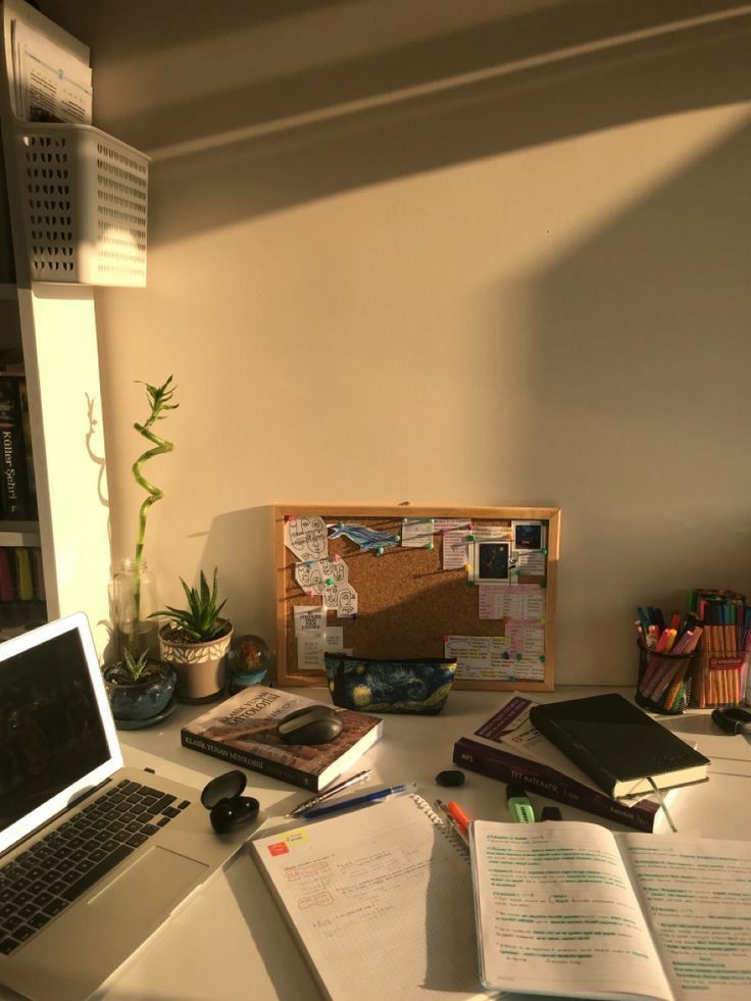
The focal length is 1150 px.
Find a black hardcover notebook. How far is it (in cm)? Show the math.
Location: (619, 744)
Endpoints: (532, 709), (705, 777)
Apparent size = sqrt((705 - 532)**2 + (777 - 709)**2) = 186 px
Physical size ~ 20.6 cm
Depth = focal length * physical size / apparent size = 1150 * 20.6 / 186 = 127.4 cm
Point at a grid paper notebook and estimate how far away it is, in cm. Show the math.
Location: (378, 901)
Endpoints: (290, 830), (486, 995)
Apparent size = sqrt((486 - 290)**2 + (995 - 830)**2) = 256 px
Physical size ~ 24.1 cm
Depth = focal length * physical size / apparent size = 1150 * 24.1 / 256 = 108.3 cm
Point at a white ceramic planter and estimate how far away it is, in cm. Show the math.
Location: (196, 665)
Endpoints: (163, 626), (220, 694)
Apparent size = sqrt((220 - 163)**2 + (694 - 626)**2) = 89 px
Physical size ~ 11.3 cm
Depth = focal length * physical size / apparent size = 1150 * 11.3 / 89 = 146.0 cm
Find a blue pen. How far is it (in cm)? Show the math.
Location: (358, 801)
Endpoints: (302, 816), (416, 785)
Apparent size = sqrt((416 - 302)**2 + (816 - 785)**2) = 118 px
Physical size ~ 12.6 cm
Depth = focal length * physical size / apparent size = 1150 * 12.6 / 118 = 122.8 cm
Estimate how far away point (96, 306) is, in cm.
146.9
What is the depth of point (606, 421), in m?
1.446
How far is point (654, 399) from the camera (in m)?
1.433
